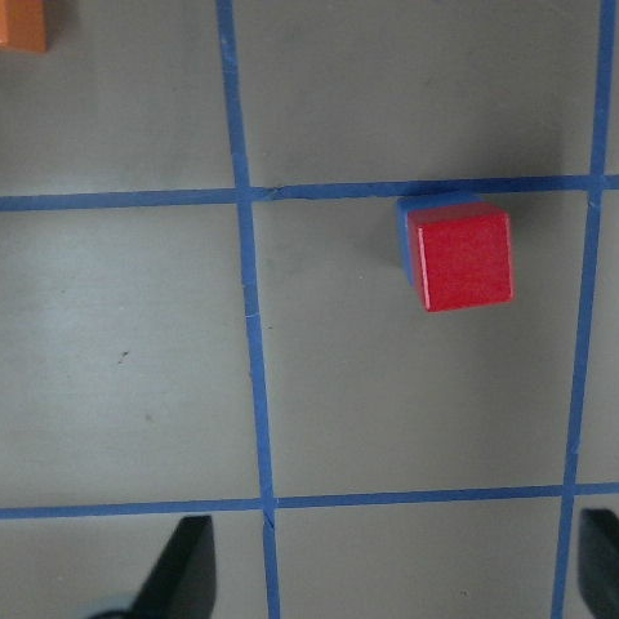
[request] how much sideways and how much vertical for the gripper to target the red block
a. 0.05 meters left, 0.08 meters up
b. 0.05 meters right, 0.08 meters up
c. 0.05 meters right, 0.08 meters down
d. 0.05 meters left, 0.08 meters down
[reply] b. 0.05 meters right, 0.08 meters up
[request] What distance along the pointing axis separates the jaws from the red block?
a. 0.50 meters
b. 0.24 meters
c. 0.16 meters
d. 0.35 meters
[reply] c. 0.16 meters
